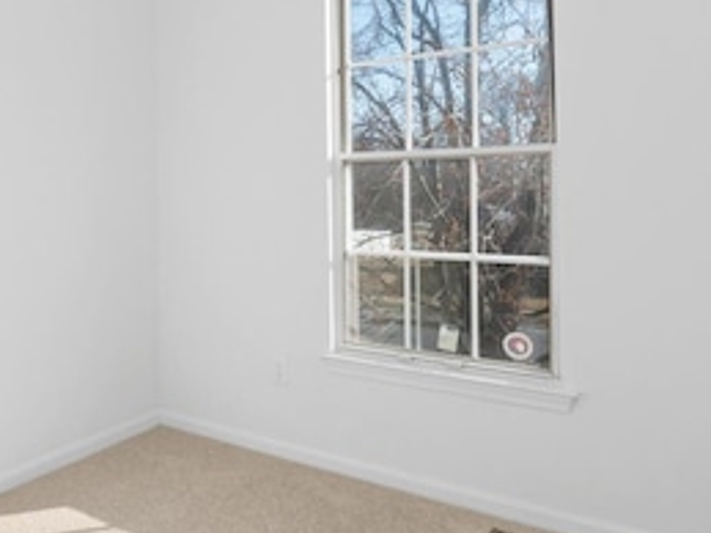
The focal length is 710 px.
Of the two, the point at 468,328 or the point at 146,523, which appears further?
the point at 468,328

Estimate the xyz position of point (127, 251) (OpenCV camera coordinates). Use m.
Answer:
(-1.23, -0.08, 3.66)

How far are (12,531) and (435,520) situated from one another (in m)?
1.68

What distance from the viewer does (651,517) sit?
3.02 meters

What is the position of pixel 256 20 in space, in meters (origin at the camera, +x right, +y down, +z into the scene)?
(-0.51, -1.26, 3.49)

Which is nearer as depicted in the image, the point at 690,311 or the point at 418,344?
the point at 690,311

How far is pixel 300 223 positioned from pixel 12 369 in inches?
60.3

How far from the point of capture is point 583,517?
10.2 ft

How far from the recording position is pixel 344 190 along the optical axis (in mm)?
3504

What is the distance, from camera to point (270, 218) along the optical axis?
11.8 ft

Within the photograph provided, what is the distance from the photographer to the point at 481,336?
129 inches

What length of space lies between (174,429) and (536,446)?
6.03 ft

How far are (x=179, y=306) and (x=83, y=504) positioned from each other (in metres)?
1.25

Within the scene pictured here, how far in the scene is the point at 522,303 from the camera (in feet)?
10.5

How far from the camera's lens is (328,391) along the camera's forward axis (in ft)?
11.6

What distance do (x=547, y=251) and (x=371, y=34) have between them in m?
1.24

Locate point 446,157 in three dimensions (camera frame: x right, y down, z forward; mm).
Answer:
(356, -488, 3271)

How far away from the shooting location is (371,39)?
3.40 m

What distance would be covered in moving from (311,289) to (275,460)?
2.83ft

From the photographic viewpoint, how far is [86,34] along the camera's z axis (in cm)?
325
